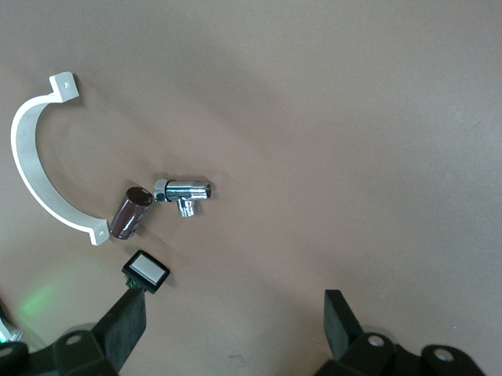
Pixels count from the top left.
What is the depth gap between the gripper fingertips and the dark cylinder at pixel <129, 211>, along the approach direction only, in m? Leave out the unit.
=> 0.171
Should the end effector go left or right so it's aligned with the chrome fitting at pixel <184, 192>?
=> left
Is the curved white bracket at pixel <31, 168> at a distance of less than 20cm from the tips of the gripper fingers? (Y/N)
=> N.
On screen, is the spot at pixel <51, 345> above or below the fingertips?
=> Below.
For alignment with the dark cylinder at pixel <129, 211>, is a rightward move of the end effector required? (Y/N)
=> N.
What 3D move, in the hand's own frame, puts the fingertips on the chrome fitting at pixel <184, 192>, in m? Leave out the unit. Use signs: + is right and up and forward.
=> (-0.061, 0.048, 0.154)
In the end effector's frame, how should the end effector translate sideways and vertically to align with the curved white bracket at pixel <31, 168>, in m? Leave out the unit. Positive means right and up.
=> (-0.258, 0.072)
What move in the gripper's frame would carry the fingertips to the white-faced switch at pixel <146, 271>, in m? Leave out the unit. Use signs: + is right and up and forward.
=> (-0.122, -0.054, 0.204)
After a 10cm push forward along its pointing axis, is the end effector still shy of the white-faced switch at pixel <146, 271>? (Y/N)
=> Y.
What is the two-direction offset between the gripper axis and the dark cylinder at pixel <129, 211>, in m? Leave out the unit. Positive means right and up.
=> (-0.126, 0.025)
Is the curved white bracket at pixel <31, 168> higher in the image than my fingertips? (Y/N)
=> Y.
